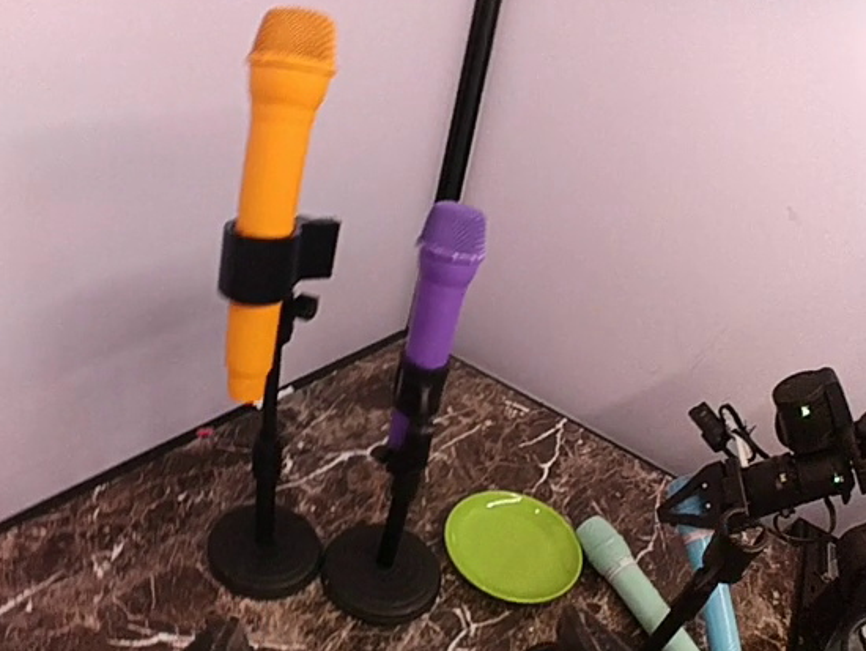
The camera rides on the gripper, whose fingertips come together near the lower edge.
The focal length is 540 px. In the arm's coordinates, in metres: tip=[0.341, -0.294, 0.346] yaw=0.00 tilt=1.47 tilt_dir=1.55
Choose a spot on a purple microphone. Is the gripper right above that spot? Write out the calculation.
Purple microphone: pixel (454, 238)
Where the gripper would land: below the picture
Offset right in the picture ≈ 0.042 m
Offset up in the picture ≈ 0.294 m
Picture right, in the arm's axes = (cos(yaw), sin(yaw)) = (cos(0.00), sin(0.00)) = (1.000, 0.000)
Picture up, in the arm's axes = (-sin(yaw), cos(yaw)) = (0.000, 1.000)
Move = offset right × picture right + offset up × picture up = 0.042 × (1.000, 0.000) + 0.294 × (0.000, 1.000) = (0.042, 0.294) m
Target = tip + move = (0.341, -0.294) + (0.042, 0.294) = (0.383, 0.000) m
Length of the move = √(0.042² + 0.294²) = 0.297 m
Lined up (within 0.02 m)? 0.297 ≥ 0.02, so no
